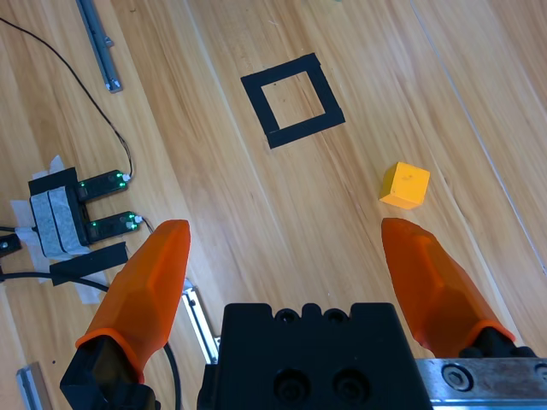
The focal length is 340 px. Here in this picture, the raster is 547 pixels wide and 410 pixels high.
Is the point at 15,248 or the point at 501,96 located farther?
the point at 501,96

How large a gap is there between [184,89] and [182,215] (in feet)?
0.526

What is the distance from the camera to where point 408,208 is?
405 millimetres

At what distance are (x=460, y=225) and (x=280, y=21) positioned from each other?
349 millimetres

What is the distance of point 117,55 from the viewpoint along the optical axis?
1.382 feet

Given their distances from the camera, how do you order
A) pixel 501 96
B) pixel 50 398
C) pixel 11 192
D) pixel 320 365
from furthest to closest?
pixel 501 96
pixel 11 192
pixel 50 398
pixel 320 365

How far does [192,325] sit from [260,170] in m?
0.196

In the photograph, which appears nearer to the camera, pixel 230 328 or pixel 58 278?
pixel 230 328

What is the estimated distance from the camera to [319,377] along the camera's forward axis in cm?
6.9

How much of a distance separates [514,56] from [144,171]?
508 millimetres

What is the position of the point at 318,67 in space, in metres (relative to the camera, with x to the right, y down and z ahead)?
(0.058, -0.187, 0.432)

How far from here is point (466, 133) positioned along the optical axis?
42.8cm

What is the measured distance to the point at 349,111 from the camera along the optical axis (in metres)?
0.425

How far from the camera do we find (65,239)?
1.205 feet

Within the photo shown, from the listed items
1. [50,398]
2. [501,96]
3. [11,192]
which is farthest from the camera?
[501,96]

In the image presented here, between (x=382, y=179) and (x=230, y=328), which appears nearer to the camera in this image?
(x=230, y=328)

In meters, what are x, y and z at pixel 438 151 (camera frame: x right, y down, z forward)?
(0.209, -0.077, 0.423)

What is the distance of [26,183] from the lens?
394 mm

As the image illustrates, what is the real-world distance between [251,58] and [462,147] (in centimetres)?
29.4

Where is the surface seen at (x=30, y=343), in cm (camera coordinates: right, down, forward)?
(-27.1, 14.7, 37.0)

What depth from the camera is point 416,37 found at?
44.4 cm

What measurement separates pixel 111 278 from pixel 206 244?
11.5 centimetres

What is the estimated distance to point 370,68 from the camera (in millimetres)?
435
